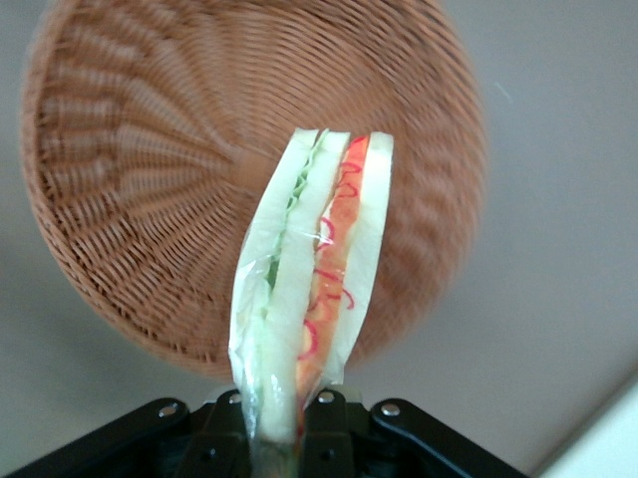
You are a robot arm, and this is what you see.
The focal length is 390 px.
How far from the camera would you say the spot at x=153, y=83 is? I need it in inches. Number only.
10.6
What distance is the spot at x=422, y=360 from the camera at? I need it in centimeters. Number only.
31.4
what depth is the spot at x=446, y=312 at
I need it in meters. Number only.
0.303
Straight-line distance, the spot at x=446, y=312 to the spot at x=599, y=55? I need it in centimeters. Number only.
20.4
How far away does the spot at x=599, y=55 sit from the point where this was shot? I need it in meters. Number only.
0.255
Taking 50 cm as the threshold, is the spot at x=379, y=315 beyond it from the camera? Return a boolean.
false
